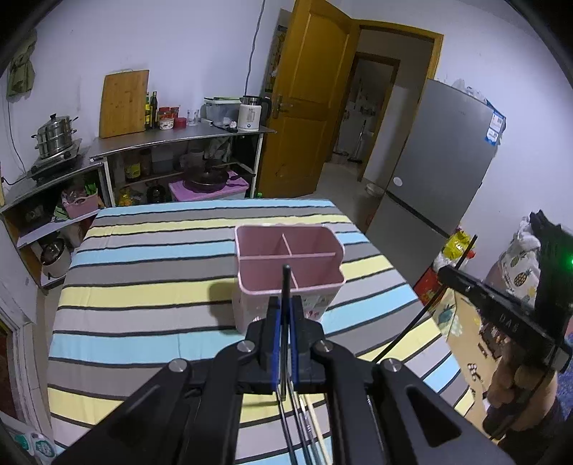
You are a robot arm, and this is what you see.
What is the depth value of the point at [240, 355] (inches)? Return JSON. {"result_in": 2.8}
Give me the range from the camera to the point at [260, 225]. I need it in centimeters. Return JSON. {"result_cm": 30.3}
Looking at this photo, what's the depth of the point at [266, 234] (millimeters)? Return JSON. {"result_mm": 319}
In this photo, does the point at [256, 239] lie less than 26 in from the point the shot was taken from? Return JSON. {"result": true}
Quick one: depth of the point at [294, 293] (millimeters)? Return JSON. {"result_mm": 270}
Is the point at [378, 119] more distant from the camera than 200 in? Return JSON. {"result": false}
